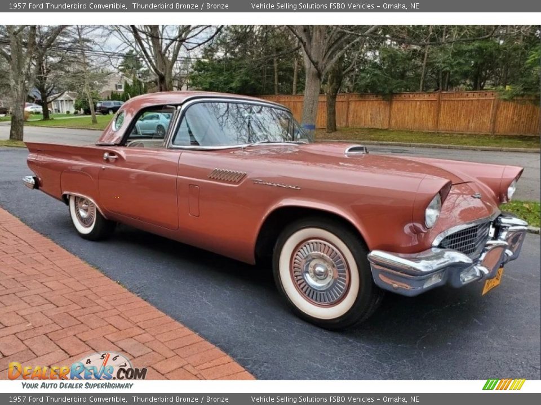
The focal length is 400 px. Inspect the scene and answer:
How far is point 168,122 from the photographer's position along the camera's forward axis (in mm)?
3648

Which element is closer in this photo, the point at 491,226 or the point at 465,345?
the point at 465,345

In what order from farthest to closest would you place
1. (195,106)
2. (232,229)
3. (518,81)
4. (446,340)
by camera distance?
(518,81)
(195,106)
(232,229)
(446,340)

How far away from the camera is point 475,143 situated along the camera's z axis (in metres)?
12.1

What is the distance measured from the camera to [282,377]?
2.15 m

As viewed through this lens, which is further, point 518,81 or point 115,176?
point 518,81

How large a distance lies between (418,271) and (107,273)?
2655mm

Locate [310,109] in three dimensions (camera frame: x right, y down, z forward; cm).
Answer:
(95, -221, 949)

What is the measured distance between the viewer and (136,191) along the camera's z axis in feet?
12.0

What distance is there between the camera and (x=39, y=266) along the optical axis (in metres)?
3.60

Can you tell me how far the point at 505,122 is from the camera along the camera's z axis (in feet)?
43.6

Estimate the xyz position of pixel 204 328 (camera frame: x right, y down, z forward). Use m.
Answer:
(-0.43, 0.83, 2.65)

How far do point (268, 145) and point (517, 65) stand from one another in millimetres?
18324

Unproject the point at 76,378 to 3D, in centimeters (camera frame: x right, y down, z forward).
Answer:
(-101, 92, 208)

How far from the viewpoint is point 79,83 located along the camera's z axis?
118 feet

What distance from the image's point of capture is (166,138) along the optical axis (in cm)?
360

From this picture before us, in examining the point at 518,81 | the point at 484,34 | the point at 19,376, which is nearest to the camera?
the point at 19,376

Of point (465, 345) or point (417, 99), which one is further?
point (417, 99)

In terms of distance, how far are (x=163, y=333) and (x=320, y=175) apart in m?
1.42

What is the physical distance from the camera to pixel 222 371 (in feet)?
7.15

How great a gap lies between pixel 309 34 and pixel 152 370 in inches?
325

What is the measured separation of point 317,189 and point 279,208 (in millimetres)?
322

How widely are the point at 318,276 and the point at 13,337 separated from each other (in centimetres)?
192
